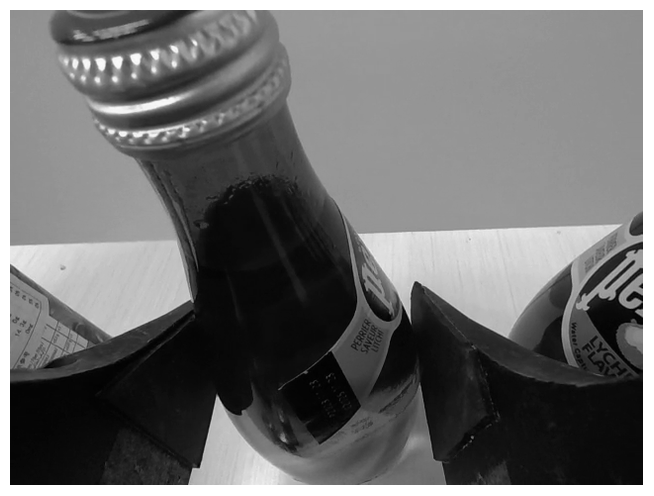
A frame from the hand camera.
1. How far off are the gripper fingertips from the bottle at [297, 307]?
66 millimetres.
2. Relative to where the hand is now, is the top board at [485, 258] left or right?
Right.
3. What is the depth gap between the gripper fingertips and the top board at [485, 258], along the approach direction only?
64 millimetres.
